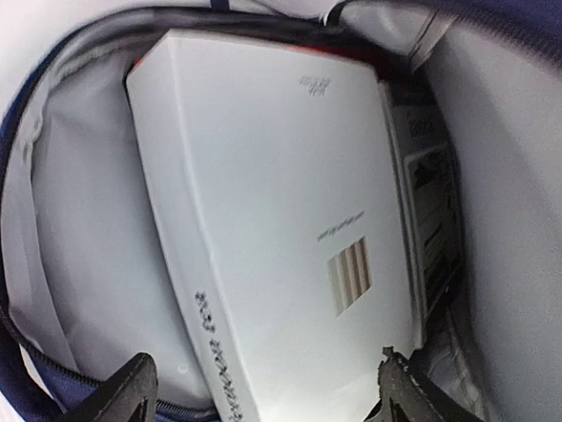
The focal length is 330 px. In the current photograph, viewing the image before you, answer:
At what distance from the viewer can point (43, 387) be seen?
0.116 meters

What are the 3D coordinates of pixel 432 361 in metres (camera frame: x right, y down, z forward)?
(0.129, 0.127, 0.235)

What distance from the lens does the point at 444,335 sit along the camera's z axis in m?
0.246

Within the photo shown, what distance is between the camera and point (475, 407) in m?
0.188

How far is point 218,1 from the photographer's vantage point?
23.2 centimetres

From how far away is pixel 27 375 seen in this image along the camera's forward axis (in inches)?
4.36

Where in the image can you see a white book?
(262, 211)

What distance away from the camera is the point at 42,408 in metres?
0.111

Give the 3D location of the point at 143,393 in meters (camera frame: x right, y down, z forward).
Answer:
(-0.040, 0.054, 0.080)

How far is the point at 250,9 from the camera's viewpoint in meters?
0.261

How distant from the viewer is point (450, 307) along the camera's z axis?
260mm
